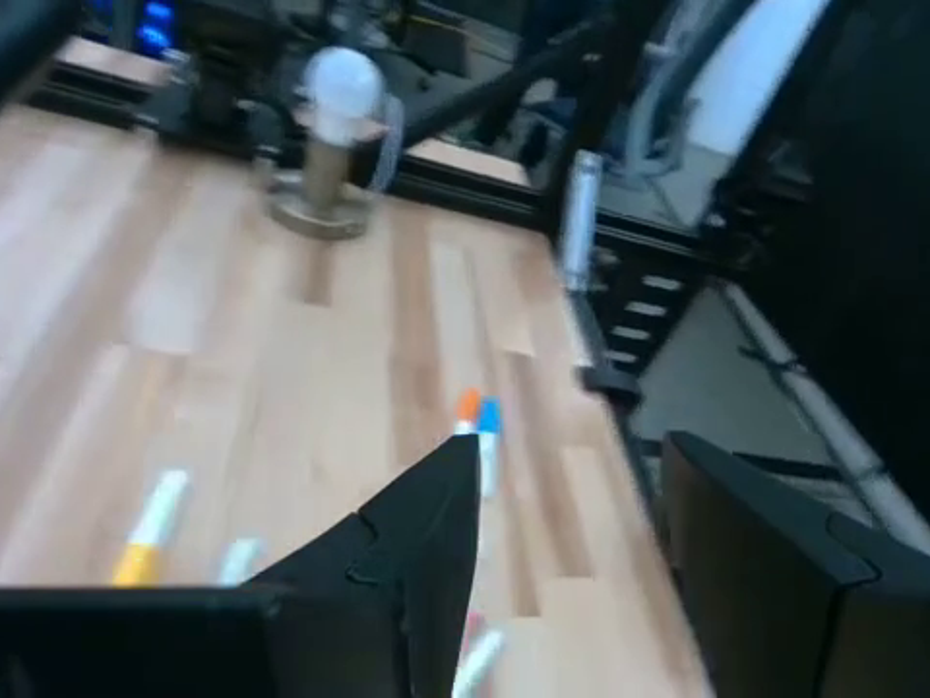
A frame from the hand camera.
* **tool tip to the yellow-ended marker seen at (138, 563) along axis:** 0.146 metres
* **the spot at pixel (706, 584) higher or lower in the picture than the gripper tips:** Lower
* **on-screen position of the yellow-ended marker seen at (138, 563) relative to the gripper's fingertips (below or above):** Below
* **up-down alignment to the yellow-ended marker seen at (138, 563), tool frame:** Down by 0.138 metres
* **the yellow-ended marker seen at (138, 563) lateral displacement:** Left by 0.191 metres
